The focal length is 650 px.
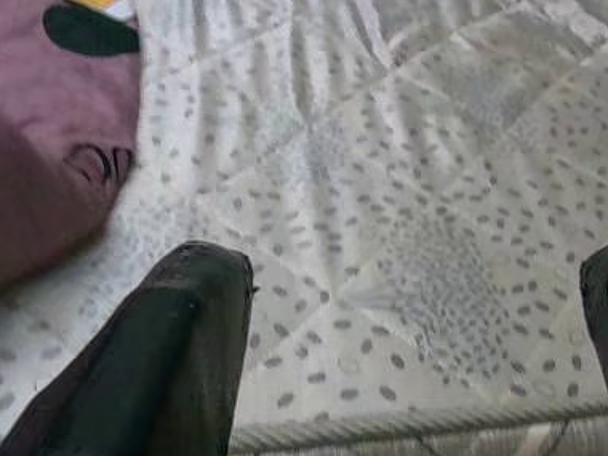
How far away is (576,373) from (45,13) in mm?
364

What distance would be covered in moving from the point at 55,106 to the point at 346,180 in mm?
160

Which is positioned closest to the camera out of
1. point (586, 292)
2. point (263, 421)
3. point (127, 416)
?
point (127, 416)

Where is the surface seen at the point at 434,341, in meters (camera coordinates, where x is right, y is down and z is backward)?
(0.063, 0.054, -0.307)

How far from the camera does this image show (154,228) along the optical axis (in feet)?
1.093

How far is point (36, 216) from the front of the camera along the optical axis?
294 millimetres

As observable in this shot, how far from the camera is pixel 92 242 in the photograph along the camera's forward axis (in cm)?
32.2

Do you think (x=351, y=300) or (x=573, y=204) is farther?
(x=573, y=204)

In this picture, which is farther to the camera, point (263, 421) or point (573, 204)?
point (573, 204)

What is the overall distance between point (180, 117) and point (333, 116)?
0.312ft

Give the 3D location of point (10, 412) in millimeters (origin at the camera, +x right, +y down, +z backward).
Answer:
(-110, 70, -260)

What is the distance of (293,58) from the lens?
1.506 ft

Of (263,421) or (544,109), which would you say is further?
(544,109)

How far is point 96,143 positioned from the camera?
1.125ft

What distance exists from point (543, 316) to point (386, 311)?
83 millimetres

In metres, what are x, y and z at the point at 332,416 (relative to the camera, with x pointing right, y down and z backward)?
(0.012, 0.079, -0.275)

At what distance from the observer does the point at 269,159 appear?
0.382m

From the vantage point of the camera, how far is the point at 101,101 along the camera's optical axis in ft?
1.210

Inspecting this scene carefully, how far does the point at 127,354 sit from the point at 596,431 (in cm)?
27.9

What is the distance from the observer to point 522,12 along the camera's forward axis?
0.564 metres

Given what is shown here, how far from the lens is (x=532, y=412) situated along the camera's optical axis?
287mm

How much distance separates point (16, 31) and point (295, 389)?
0.270 meters

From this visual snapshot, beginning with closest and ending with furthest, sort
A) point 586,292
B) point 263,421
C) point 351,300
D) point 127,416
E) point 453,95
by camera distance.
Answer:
point 127,416
point 586,292
point 263,421
point 351,300
point 453,95
